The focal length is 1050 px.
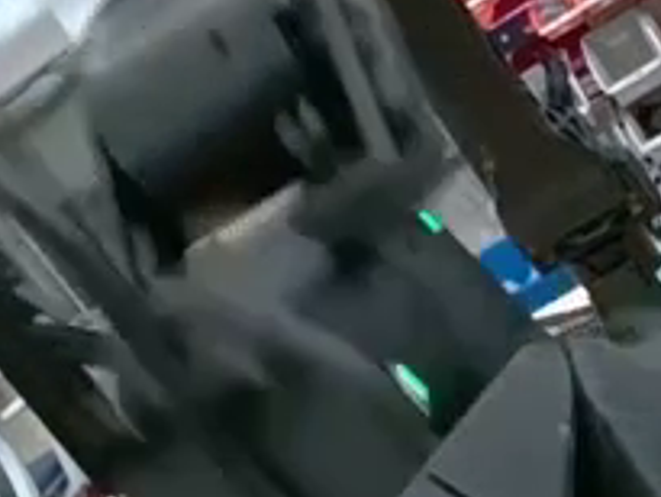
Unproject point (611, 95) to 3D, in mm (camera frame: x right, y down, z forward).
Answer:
(592, -322, 2125)

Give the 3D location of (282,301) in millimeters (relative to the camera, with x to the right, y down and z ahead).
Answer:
(-9, 10, 208)

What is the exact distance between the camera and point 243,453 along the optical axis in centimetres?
19.1

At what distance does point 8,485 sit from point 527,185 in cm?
316.9

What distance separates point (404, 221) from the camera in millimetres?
251

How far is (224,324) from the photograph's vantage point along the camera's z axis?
0.624 ft

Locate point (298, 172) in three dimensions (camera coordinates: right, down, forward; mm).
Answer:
(-7, -18, 250)

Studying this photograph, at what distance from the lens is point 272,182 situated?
253mm

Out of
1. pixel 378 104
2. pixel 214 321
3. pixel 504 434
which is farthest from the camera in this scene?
pixel 378 104

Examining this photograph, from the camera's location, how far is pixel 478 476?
2.90 inches

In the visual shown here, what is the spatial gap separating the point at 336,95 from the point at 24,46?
516.8 centimetres

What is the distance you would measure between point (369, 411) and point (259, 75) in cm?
9.3

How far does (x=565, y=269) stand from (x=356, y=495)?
19.37 inches

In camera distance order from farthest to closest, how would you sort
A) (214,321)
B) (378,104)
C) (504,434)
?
1. (378,104)
2. (214,321)
3. (504,434)

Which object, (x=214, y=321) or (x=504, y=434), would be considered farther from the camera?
(x=214, y=321)

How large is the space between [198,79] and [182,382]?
87 millimetres

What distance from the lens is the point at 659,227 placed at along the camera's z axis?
659 mm

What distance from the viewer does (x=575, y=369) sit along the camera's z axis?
3.75 inches

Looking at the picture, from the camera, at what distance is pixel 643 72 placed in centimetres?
210.0

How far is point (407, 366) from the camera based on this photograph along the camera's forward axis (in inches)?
7.98

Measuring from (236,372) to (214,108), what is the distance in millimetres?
82
